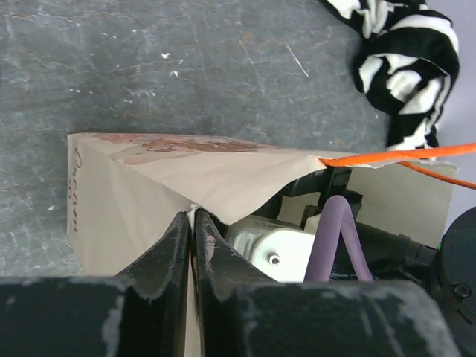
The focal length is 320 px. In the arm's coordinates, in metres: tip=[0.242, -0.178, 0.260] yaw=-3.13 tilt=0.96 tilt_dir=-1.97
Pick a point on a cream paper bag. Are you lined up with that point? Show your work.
Cream paper bag: pixel (141, 175)
Where the gripper would land if lowered straight down: (85, 189)
Error right in the picture ≈ -0.017 m, after correcting for the viewing angle (in raw pixels, the point is right of the landing spot)
Error up in the picture ≈ 0.021 m
Picture right, in the arm's axes = (cos(yaw), sin(yaw)) = (cos(-3.13), sin(-3.13)) = (-1.000, -0.012)
Picture up, in the arm's axes = (-sin(yaw), cos(yaw)) = (0.012, -1.000)
Move = error right * picture right + error up * picture up = -0.017 * (-1.000, -0.012) + 0.021 * (0.012, -1.000) = (0.017, -0.021) m
New position = tip + move = (0.242, -0.178) + (0.017, -0.021) = (0.259, -0.199) m
Distance to move = sqrt(0.017^2 + (-0.021)^2) = 0.027 m
Lined up (within 0.02 m)? 0.027 >= 0.02, so no
